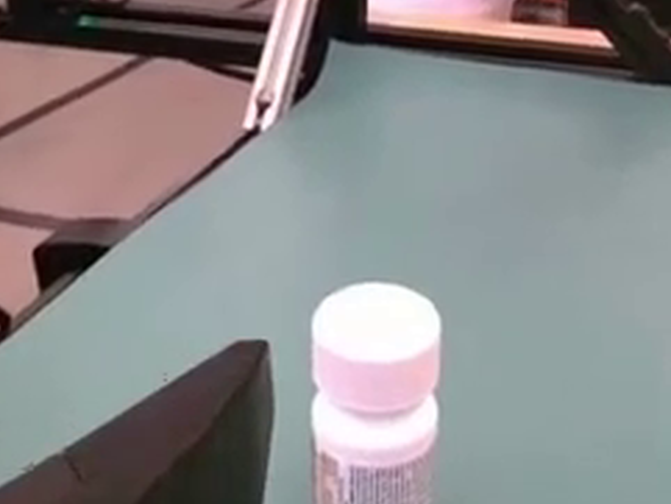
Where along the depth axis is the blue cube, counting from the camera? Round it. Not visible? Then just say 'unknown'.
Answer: unknown
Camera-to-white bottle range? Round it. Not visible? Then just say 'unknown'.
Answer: The white bottle sits about 24 cm away.
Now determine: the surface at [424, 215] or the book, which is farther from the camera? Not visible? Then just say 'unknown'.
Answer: unknown
